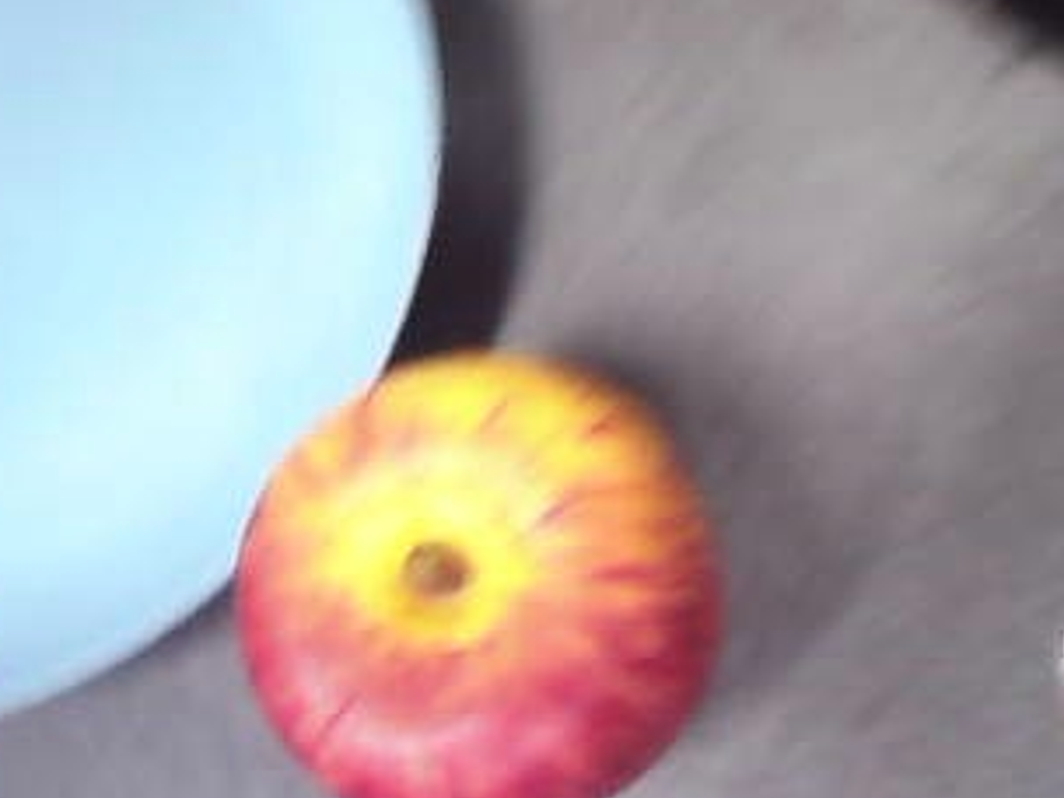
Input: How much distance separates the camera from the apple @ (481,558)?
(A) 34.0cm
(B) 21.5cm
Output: B
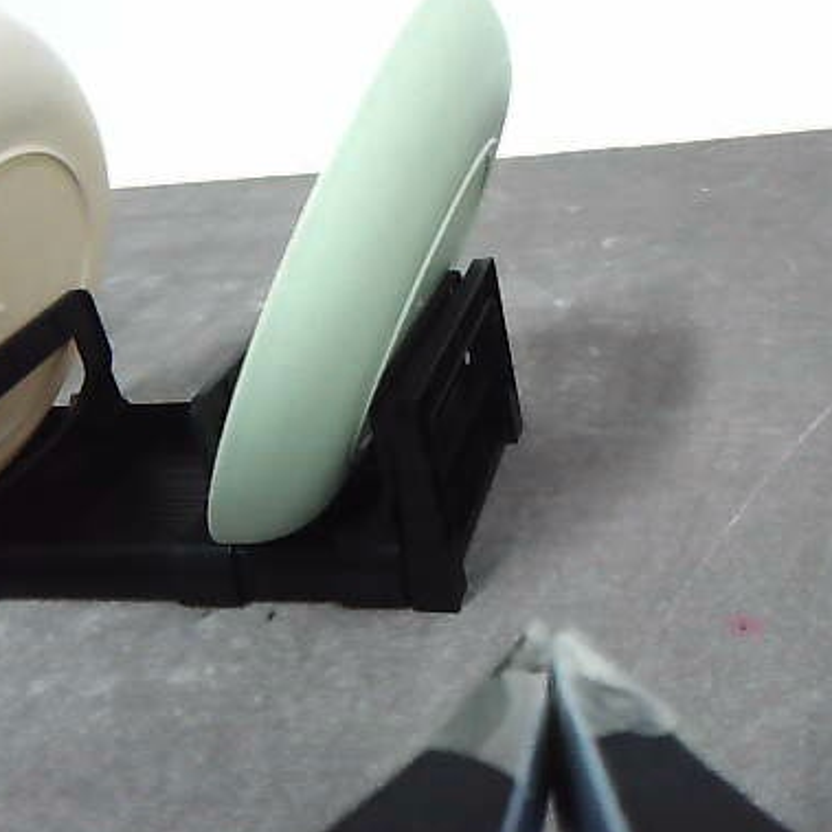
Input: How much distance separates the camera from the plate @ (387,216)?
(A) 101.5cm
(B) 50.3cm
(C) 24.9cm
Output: C
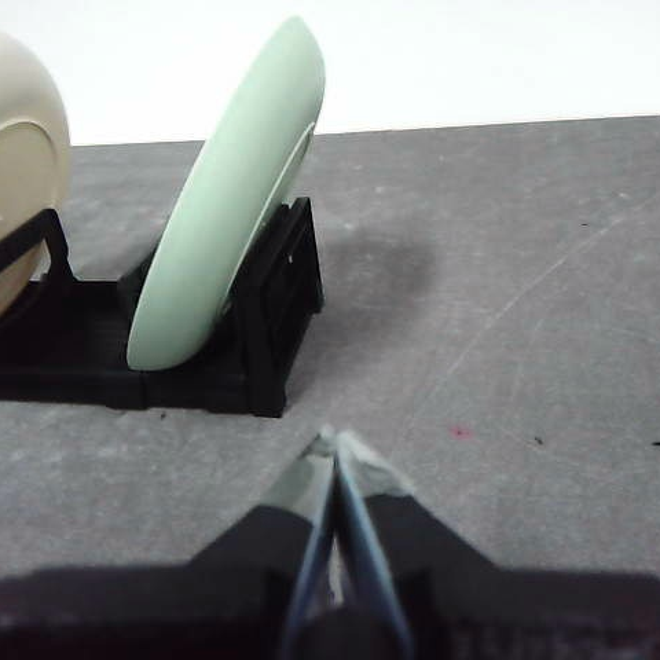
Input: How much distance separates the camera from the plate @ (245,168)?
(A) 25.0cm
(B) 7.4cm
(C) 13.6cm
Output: A
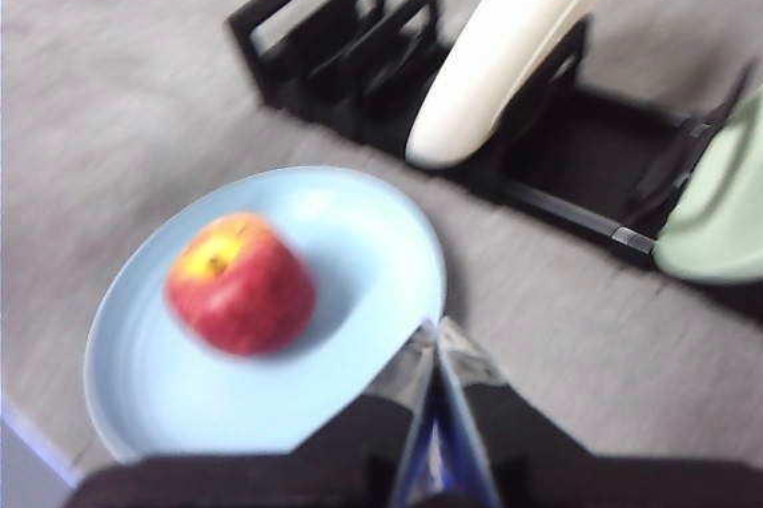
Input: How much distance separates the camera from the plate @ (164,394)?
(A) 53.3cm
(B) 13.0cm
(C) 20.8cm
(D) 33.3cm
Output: D
